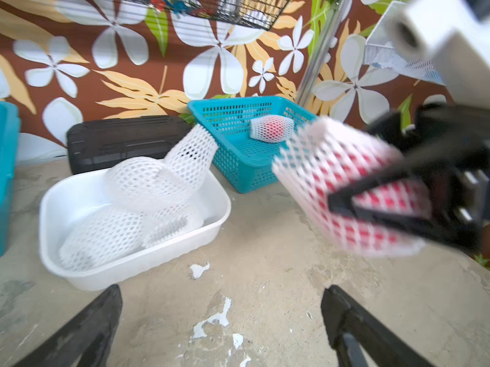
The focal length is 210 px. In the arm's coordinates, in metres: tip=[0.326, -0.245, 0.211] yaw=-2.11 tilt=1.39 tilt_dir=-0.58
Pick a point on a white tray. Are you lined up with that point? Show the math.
White tray: at (77, 195)
Spot straight below the gripper: below the picture
Error right in the picture ≈ -0.199 m
Error up in the picture ≈ 0.194 m
Picture right, in the arm's axes = (cos(yaw), sin(yaw)) = (cos(-2.11), sin(-2.11)) = (-0.513, -0.858)
Picture up, in the arm's axes = (-sin(yaw), cos(yaw)) = (0.858, -0.513)
Move = error right * picture right + error up * picture up = -0.199 * (-0.513, -0.858) + 0.194 * (0.858, -0.513) = (0.269, 0.071) m
Goal = tip + move = (0.326, -0.245) + (0.269, 0.071) = (0.595, -0.174) m
Distance to move = sqrt(0.269^2 + 0.071^2) = 0.278 m
Lined up (within 0.02 m)? 0.278 >= 0.02, so no
